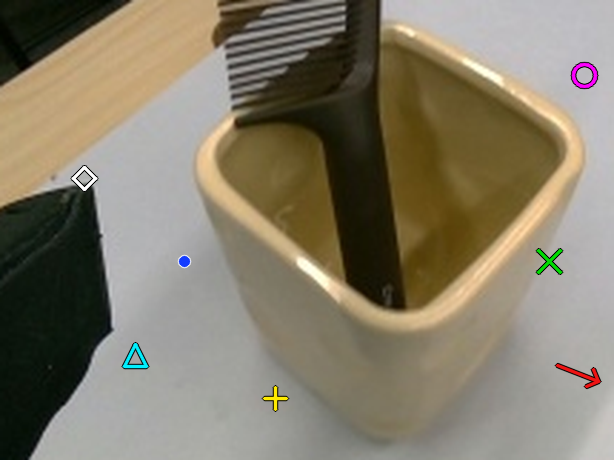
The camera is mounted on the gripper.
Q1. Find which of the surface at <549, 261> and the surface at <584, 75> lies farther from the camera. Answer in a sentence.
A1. It's the surface at <584, 75>.

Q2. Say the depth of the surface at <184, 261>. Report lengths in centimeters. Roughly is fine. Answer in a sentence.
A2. Its depth is about 28 cm.

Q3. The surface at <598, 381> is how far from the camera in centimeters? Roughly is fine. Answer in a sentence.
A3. I'd say 23 cm.

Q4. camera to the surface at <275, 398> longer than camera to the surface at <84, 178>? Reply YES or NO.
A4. NO.

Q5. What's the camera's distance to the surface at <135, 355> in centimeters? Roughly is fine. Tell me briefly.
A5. Roughly 26 cm from the viewpoint.

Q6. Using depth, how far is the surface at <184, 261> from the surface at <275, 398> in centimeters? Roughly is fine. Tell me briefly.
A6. Straight line: 7 cm.

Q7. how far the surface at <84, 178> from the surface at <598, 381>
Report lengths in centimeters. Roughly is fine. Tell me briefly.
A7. About 24 cm apart.

